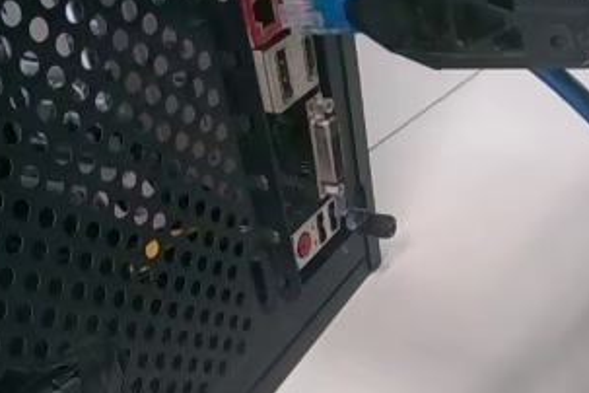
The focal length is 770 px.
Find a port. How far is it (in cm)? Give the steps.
Location: (284, 74)
Opposite edges: (281, 40), (293, 101)
Apparent size = √((293 − 281)² + (101 − 40)²) = 62 px
Physical size ≈ 1.9 cm
Depth = focal length × physical size ÷ apparent size = 770 × 1.9 ÷ 62 = 23.6 cm
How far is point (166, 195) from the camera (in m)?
0.205
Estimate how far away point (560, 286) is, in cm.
29.0
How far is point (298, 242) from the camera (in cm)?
26.5
